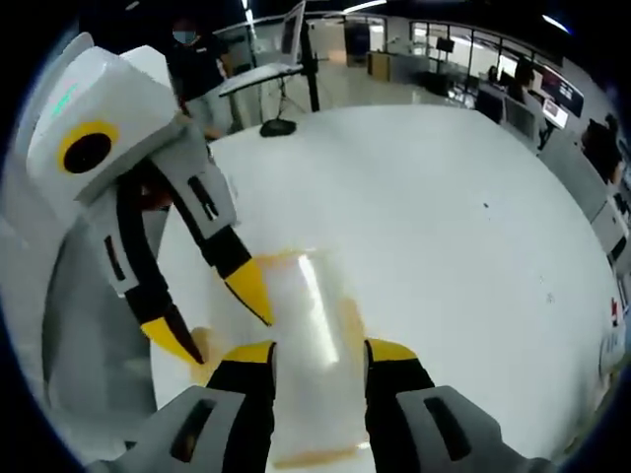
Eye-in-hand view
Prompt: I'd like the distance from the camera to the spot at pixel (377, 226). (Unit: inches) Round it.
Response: 11in

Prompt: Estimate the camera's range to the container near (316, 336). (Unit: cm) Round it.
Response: 21cm

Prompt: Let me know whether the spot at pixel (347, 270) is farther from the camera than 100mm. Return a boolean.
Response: True

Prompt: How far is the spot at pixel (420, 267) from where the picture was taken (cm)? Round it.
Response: 24cm

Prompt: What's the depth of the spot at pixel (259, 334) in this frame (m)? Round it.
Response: 0.21m

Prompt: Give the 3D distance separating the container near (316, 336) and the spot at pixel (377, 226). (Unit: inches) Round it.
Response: 6in

